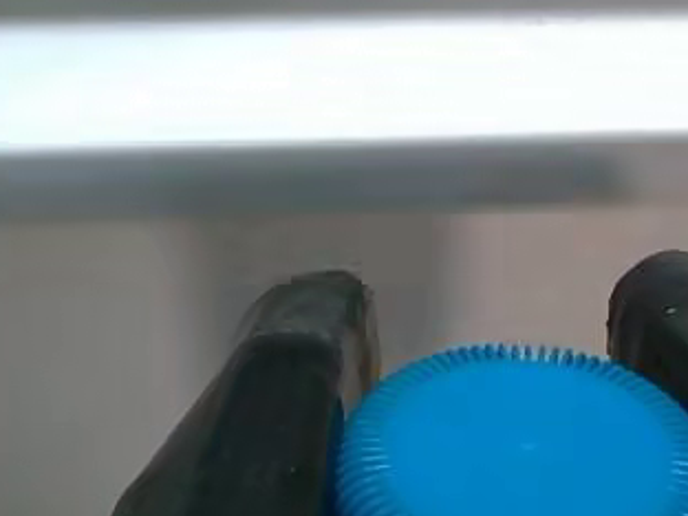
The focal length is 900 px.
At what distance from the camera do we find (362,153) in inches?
4.66

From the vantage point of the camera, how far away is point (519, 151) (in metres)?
0.122

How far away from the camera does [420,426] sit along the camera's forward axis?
0.230 ft

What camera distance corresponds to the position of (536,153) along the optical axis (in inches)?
4.82

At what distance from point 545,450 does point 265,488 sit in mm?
21

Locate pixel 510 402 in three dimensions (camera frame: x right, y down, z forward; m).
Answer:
(0.013, 0.012, 0.071)

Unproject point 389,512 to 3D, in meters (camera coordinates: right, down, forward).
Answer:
(0.003, 0.018, 0.064)

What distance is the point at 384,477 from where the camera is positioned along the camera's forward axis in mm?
66

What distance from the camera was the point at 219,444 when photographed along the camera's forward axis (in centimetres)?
6.7

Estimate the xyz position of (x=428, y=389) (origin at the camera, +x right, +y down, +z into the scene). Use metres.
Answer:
(0.007, 0.011, 0.074)

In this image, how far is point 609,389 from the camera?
0.071 m

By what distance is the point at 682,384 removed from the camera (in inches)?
2.95

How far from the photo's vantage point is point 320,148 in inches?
4.67
